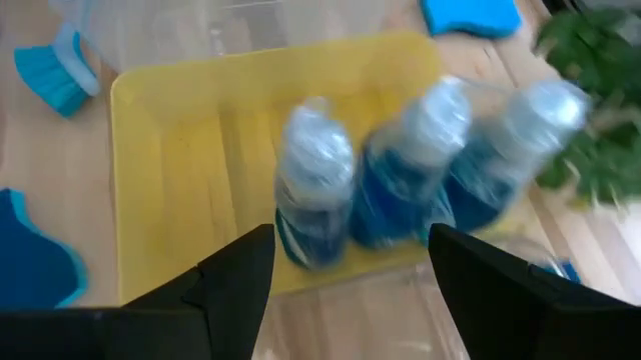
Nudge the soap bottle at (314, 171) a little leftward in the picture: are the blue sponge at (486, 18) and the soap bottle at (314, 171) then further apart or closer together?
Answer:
Further apart.
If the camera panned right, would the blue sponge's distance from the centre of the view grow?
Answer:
No.
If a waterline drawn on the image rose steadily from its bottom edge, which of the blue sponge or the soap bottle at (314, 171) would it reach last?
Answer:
The blue sponge.
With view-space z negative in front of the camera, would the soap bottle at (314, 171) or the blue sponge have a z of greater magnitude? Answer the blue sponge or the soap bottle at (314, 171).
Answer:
The blue sponge.
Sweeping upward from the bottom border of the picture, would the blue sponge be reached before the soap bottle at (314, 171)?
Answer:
No.
